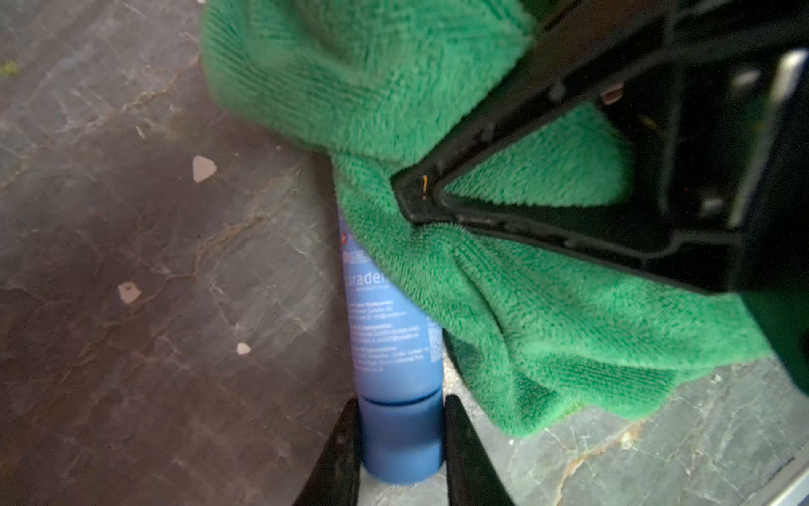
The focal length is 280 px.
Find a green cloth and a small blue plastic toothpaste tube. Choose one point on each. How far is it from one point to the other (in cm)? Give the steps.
Green cloth: at (360, 76), depth ~ 6.1 cm
Small blue plastic toothpaste tube: at (397, 343), depth ~ 8.2 cm
Difference across the image ~ 6.1 cm
Depth difference = 8.2 - 6.1 = 2.1 cm
Total distance = sqrt(difference across the image**2 + depth difference**2) = sqrt(6.1**2 + 2.1**2) = 6.5 cm
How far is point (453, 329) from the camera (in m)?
0.09
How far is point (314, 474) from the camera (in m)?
0.06
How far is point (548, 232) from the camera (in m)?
0.07
